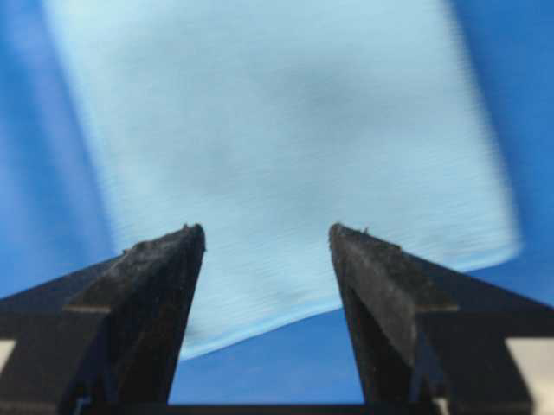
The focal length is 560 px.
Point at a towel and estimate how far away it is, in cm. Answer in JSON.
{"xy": [266, 123], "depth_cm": 22.6}
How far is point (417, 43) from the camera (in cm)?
21.7
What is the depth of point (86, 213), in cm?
23.6
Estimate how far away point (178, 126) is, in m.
0.23
